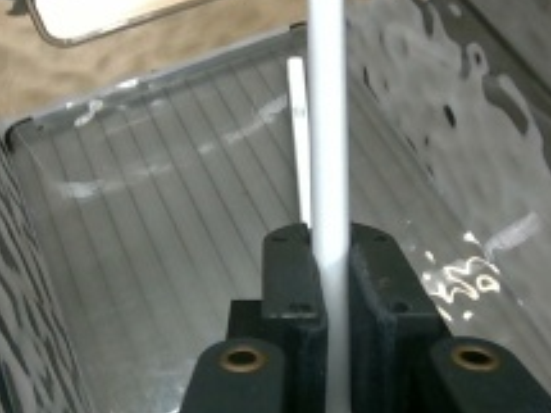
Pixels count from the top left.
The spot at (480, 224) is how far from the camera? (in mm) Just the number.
201
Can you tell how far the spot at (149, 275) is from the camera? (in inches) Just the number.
7.9
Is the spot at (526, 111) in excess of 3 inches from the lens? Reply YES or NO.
YES.
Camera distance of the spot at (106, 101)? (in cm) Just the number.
24.1
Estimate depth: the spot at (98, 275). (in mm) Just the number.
201
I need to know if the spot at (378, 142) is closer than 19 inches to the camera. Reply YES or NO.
YES.
